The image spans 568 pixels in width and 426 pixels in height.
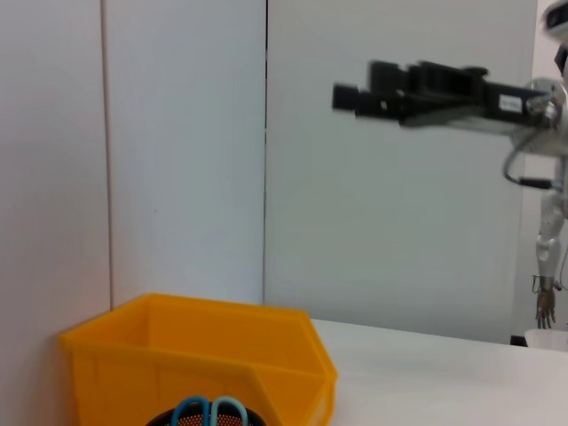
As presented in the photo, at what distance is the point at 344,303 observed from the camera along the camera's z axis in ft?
2.984

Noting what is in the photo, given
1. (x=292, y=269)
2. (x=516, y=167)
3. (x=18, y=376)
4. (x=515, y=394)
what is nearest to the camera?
(x=18, y=376)

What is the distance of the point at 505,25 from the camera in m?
0.765

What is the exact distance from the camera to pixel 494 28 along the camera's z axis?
0.770 metres

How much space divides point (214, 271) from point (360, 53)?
393 mm

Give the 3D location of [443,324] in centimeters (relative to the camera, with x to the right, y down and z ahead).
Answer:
(26.3, 17.4, 86.5)

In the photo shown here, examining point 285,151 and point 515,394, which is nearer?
point 515,394

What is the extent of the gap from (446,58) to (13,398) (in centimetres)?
69.2

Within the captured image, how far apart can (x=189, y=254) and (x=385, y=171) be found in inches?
13.65

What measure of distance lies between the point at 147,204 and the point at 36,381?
0.209m

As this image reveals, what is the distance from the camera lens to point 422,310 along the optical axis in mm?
871

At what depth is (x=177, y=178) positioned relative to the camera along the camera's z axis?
64.4 cm

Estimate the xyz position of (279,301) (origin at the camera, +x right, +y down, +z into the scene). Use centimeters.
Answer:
(0.2, 15.1, 94.6)

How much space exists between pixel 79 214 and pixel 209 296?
0.982ft

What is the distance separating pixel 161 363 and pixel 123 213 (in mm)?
177

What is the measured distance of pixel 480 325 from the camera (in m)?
0.848

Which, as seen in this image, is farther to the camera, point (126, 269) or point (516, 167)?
point (516, 167)

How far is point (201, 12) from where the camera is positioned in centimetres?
65.9

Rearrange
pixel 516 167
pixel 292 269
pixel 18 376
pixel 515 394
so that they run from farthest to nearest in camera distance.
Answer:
pixel 292 269 → pixel 516 167 → pixel 515 394 → pixel 18 376

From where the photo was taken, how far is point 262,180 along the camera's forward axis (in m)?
0.897

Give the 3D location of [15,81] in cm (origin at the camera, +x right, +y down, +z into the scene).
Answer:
(-20.0, -10.3, 41.7)

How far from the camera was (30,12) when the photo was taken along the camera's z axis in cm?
42.3

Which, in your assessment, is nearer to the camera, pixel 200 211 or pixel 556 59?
pixel 200 211
